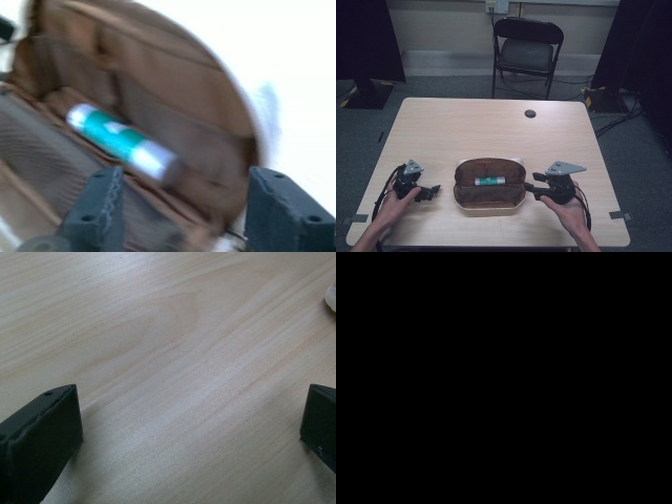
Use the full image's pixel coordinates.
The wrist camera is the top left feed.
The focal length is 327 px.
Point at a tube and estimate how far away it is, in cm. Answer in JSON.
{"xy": [129, 144], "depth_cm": 21.7}
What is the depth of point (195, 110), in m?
0.180
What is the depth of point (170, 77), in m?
0.182
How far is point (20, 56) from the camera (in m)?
0.251
